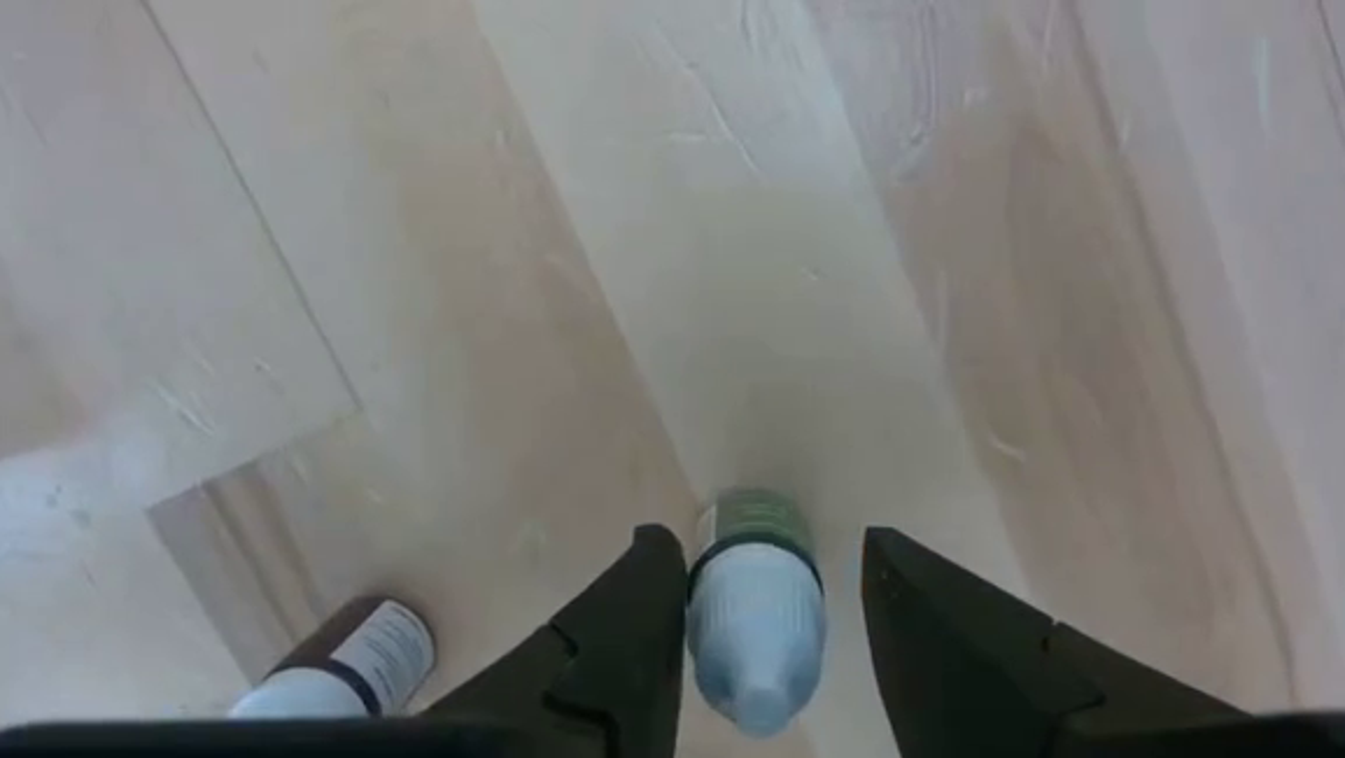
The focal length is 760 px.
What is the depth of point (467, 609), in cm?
12.9
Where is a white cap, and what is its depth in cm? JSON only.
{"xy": [758, 595], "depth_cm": 9.2}
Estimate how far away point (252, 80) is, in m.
0.11
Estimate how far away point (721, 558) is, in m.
0.10
